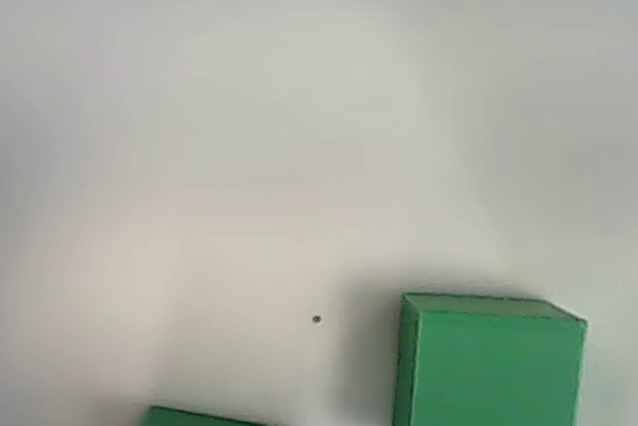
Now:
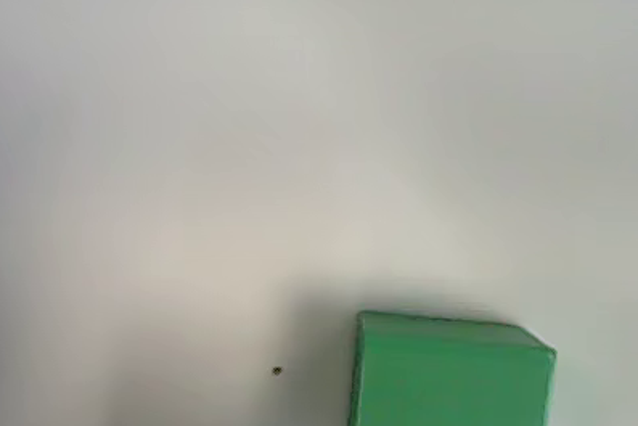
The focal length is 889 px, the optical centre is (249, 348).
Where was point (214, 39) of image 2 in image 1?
[271, 38]
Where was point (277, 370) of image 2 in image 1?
[317, 319]
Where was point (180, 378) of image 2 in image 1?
[232, 324]
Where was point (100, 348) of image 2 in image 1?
[163, 295]
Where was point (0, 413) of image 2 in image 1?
[69, 351]
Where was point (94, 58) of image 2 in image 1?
[167, 48]
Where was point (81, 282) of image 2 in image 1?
[149, 237]
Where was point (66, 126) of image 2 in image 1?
[141, 104]
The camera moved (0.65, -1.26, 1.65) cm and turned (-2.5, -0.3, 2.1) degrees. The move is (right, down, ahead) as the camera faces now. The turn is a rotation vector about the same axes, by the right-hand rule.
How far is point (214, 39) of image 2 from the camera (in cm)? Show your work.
Match in image 1: (271, 38)
Lens distortion: too large to triangulate
Depth by eye: about 10.5 cm
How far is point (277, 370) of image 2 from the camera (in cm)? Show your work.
Match in image 1: (317, 319)
Lens distortion: small
Corrected for the turn = (317, 319) rotated by (2.5, 0.3, -2.1) degrees = (320, 278)
Disparity in y = 278 - 370 = -92 px
Pixels from centre = 278 - 348 = -70 px
Depth = (focal length * move down - pixels from centre * move ahead) / disparity = (889 * (-1.26) - (-70) * 1.65) / (-92) = (-1120.14 - (-115.5)) / (-92) = -1004.64 / (-92) = 10.9 cm
